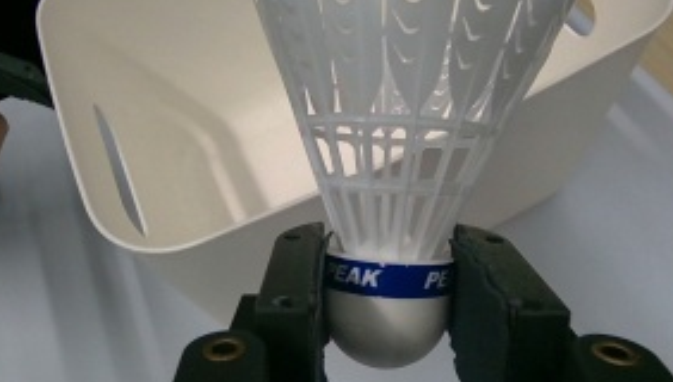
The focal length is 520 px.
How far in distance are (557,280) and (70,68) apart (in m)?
0.292

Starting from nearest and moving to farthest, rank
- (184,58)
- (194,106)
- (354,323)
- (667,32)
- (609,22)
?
(354,323) → (609,22) → (184,58) → (194,106) → (667,32)

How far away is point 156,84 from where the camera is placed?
0.336 meters

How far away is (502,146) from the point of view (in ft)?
0.748

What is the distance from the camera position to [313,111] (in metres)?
0.079

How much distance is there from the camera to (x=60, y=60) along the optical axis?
0.247 meters

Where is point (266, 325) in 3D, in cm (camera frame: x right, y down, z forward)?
(-1.0, 1.9, 7.0)

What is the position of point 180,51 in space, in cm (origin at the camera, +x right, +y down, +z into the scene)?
(-9.8, -8.7, 33.1)

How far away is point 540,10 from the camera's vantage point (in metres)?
0.070

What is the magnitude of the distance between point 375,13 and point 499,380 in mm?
53

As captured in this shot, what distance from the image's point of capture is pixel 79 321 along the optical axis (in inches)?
12.92

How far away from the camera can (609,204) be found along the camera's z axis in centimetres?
33.1

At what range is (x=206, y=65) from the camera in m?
0.349

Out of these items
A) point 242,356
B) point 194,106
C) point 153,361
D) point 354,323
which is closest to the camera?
point 242,356

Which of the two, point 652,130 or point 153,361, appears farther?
point 652,130

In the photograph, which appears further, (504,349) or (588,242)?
(588,242)

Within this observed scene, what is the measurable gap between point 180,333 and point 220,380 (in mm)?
279

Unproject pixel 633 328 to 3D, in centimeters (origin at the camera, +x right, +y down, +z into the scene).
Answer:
(17.0, 7.8, 29.0)

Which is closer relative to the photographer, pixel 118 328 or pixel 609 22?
pixel 609 22

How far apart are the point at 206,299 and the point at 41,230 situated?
19.8cm

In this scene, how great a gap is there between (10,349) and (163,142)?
0.541 feet

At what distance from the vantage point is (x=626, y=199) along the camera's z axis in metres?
0.332
